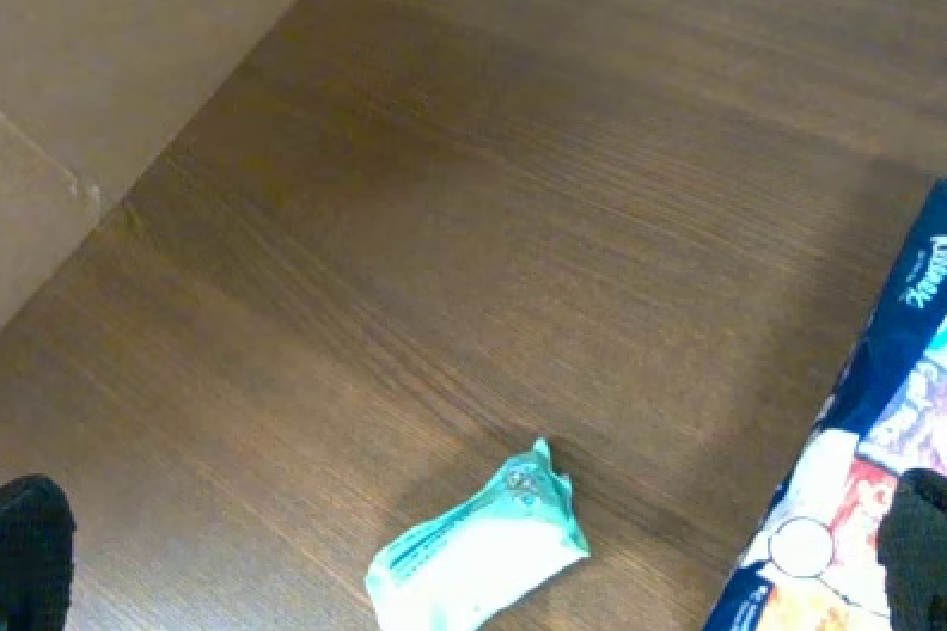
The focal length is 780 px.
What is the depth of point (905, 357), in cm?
35.3
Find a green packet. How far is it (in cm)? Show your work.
Pixel: (469, 560)
Edges: (380, 624), (570, 491)
Size in the image = √((570 − 380)² + (624 − 491)²) = 232 px
Actual size ≈ 11.3 cm
Depth = focal length × actual size ÷ size in the image = 780 × 11.3 ÷ 232 = 38.0 cm
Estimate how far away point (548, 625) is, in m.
0.387
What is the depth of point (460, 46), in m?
0.611
